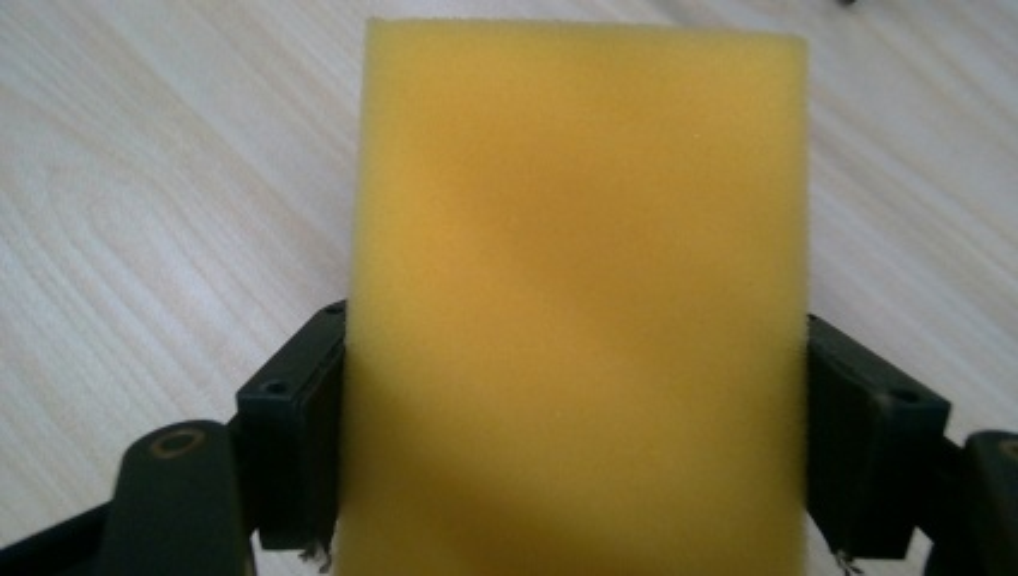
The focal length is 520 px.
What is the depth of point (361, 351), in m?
0.074
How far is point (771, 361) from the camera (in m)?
0.073
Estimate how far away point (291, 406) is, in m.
0.063
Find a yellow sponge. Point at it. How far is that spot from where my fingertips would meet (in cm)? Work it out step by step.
Where the fingertips would meet: at (549, 318), depth ≈ 11.2 cm
Yellow sponge: at (575, 435), depth ≈ 7.2 cm
Forward = object depth - fingertip depth = 7.2 - 11.2 = -4.0 cm
Right of the fingertips ≈ 0.0 cm
Down from the fingertips ≈ 1.4 cm
Distance = √(forward² + right² + down²) = √((-4.0)² + 0.0² + 1.4²) = 4.2 cm
